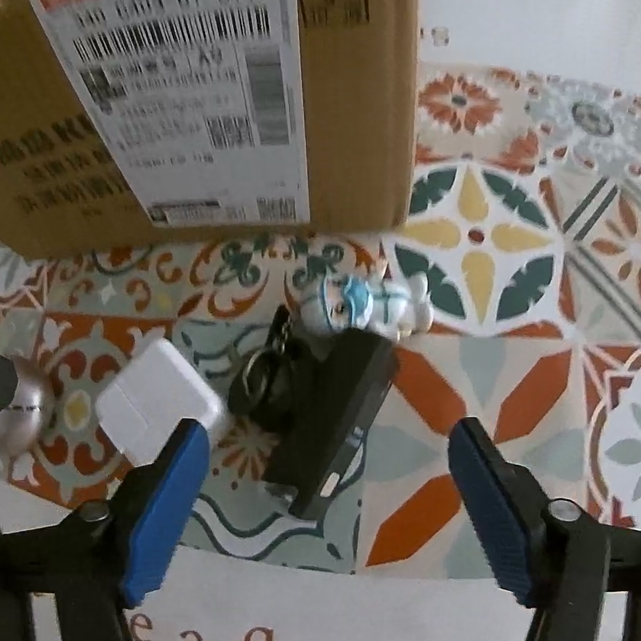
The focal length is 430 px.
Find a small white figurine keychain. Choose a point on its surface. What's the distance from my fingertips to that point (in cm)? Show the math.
Where the fingertips would meet: at (331, 432), depth ≈ 12.9 cm
Small white figurine keychain: at (377, 304), depth ≈ 16.4 cm
Ahead = object depth - fingertip depth = 16.4 - 12.9 = 3.5 cm
Right of the fingertips ≈ 1.8 cm
Down from the fingertips ≈ -4.0 cm
Total distance = sqrt(ahead^2 + right^2 + down^2) = sqrt(3.5^2 + 1.8^2 + (-4.0)^2) = 5.6 cm
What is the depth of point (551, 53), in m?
0.249
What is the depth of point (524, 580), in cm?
6.1
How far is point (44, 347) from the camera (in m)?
0.201
